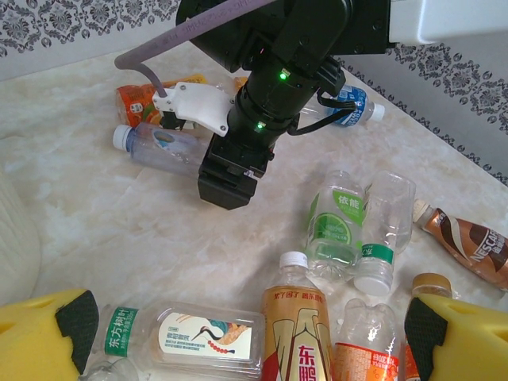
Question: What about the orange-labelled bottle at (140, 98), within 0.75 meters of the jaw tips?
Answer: yes

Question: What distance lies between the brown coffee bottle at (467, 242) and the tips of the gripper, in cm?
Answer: 41.0 centimeters

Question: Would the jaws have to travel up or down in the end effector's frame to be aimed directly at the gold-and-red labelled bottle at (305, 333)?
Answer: down

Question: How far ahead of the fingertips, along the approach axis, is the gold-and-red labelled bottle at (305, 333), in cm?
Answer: 12.0 centimeters

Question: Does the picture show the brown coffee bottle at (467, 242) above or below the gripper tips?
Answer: above

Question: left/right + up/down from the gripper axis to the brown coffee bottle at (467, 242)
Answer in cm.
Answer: right: 27.6 centimeters, down: 15.7 centimeters

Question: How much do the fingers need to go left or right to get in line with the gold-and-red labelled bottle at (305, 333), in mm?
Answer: right: 47 millimeters

